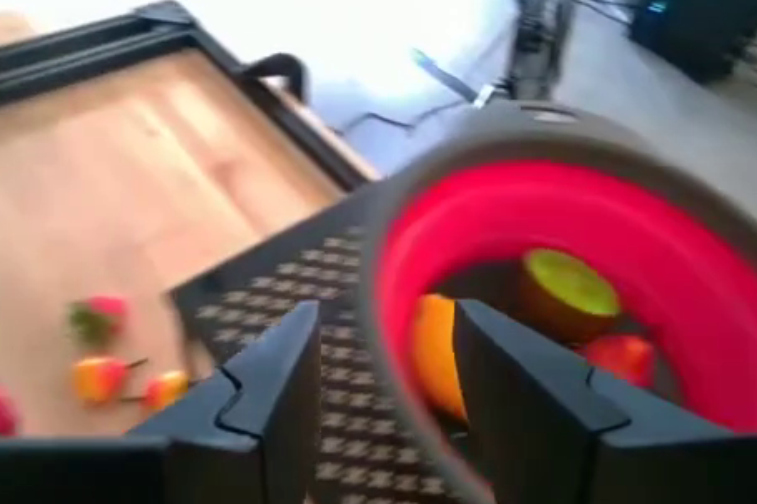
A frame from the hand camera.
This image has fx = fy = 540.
> Is the tool tip left of the orange fruit seen at (431, 328)? True or false?
true
> Is the tool tip left of the red strawberry seen at (621, 353)? True or false?
true
> For this image, determine the depth of the red strawberry seen at (621, 353).
~24.6 cm
> How much farther forward along the gripper's pointing direction is the orange fruit seen at (431, 328) than the fingertips?
~11.0 cm
